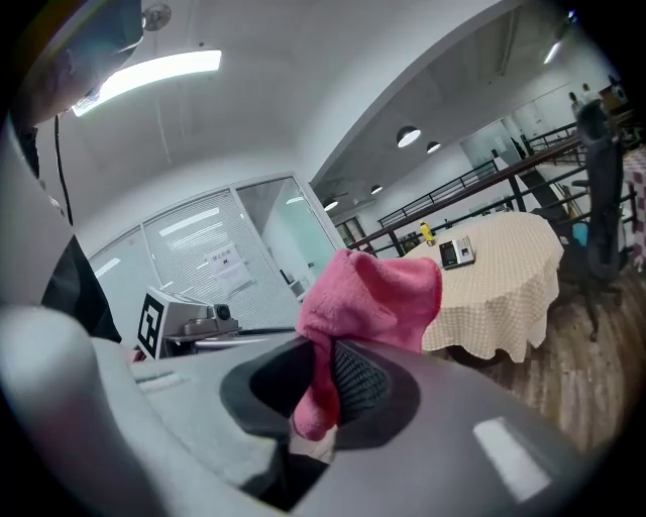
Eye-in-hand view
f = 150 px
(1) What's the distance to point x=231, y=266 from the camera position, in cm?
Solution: 165.4
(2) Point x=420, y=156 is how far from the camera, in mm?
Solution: 5648
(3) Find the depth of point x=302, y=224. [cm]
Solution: 289.0
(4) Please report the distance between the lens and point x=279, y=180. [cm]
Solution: 232.0
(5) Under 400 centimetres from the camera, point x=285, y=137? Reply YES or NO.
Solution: YES.
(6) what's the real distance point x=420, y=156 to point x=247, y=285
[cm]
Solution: 832.6
